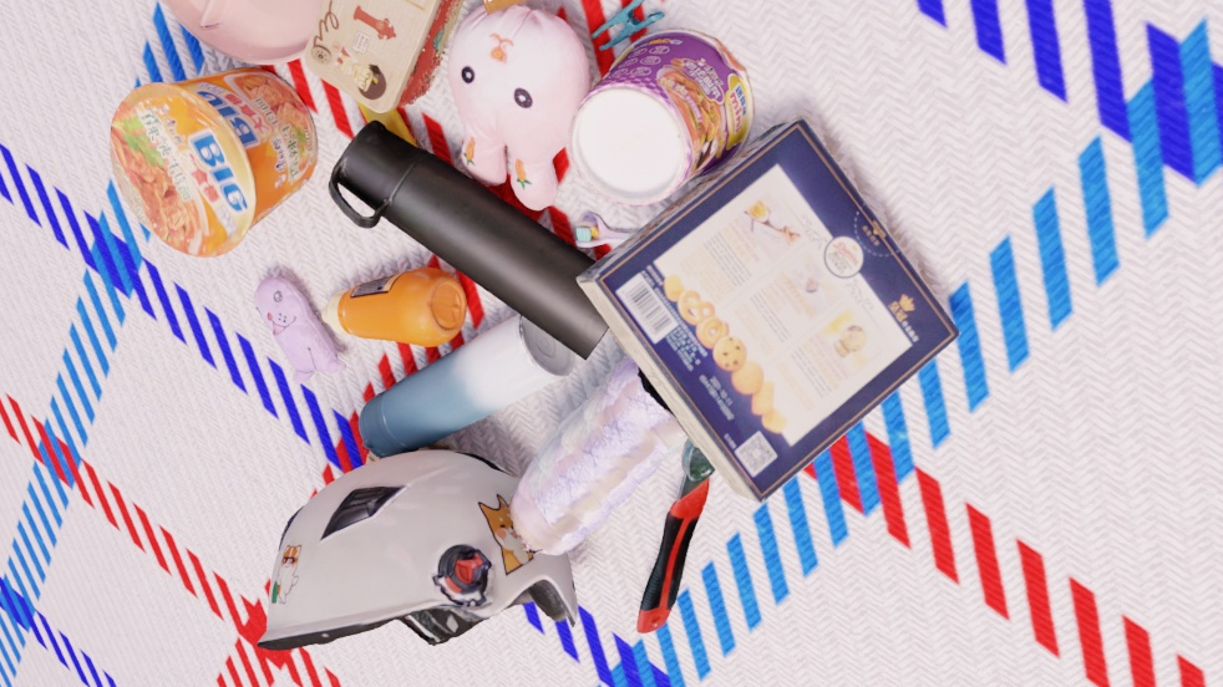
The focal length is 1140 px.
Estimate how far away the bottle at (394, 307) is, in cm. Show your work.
Edge pixels: (322, 312), (467, 312)
Physical size parallel to the image plane ≈ 12.4 cm
Size in pixels = 467 − 322 = 145 px
Distance = focal length × physical size ÷ size in pixels = 1140 × 12.4 ÷ 145 = 97.5 cm
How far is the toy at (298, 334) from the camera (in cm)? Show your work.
Edge pixels: (270, 274), (323, 372)
Physical size parallel to the image plane ≈ 10.3 cm
Size in pixels = √((323 − 270)² + (372 − 274)²) = 111 px
Distance = focal length × physical size ÷ size in pixels = 1140 × 10.3 ÷ 111 = 105.8 cm
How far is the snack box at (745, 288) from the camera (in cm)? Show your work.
Edge pixels: (686, 192), (862, 422)
Physical size parallel to the image plane ≈ 18.9 cm
Size in pixels = √((862 − 686)² + (422 − 192)²) = 290 px
Distance = focal length × physical size ÷ size in pixels = 1140 × 18.9 ÷ 290 = 74.3 cm
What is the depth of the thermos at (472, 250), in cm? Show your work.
Edge pixels: (334, 167), (606, 327)
Physical size parallel to the image plane ≈ 24.3 cm
Size in pixels = √((606 − 334)² + (327 − 167)²) = 316 px
Distance = focal length × physical size ÷ size in pixels = 1140 × 24.3 ÷ 316 = 87.7 cm
